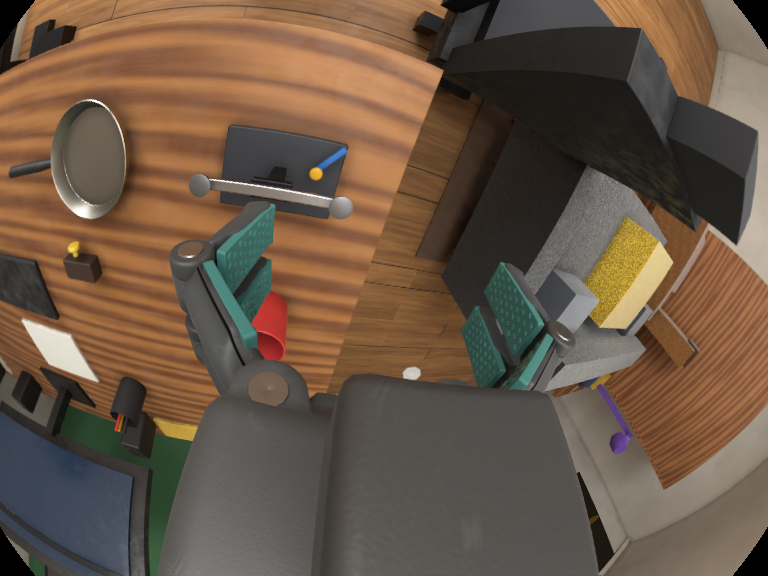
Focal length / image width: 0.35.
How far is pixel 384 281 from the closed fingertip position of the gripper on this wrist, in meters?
1.354

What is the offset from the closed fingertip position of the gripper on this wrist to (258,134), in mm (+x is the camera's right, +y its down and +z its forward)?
(-153, -183, 139)

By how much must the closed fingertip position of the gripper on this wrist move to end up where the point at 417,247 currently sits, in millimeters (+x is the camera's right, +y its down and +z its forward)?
(175, -203, 1257)

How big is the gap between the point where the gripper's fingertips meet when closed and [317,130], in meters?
0.274

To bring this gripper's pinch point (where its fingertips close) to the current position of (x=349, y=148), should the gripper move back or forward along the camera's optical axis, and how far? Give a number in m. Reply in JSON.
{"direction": "forward", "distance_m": 0.195}

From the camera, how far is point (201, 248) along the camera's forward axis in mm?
72

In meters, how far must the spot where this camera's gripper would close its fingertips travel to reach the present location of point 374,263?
1.271

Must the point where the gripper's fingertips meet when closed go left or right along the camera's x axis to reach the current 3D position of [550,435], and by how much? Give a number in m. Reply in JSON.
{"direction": "right", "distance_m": 0.023}

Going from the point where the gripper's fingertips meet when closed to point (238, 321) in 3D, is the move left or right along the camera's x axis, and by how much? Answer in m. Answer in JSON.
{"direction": "left", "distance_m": 0.033}

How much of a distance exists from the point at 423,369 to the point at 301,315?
6.028 ft

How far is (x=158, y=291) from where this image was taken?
387 mm

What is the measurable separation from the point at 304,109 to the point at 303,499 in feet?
1.219

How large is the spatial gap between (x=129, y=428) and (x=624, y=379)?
10.121 feet

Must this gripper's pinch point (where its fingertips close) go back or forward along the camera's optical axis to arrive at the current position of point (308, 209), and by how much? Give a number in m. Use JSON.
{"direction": "forward", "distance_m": 0.220}

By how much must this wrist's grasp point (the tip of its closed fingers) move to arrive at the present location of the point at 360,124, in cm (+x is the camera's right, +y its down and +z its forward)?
(-2.9, -20.8, 17.7)

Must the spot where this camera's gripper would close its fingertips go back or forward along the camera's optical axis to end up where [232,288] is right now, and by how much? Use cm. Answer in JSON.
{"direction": "back", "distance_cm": 4.9}

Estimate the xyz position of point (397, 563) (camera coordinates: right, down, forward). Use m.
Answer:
(0.001, 0.022, 0.014)

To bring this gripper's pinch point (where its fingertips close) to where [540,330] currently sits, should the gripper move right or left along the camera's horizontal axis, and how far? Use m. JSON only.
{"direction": "right", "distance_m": 0.068}

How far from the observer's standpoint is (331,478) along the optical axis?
2.0cm

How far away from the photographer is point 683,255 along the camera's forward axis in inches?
39.50
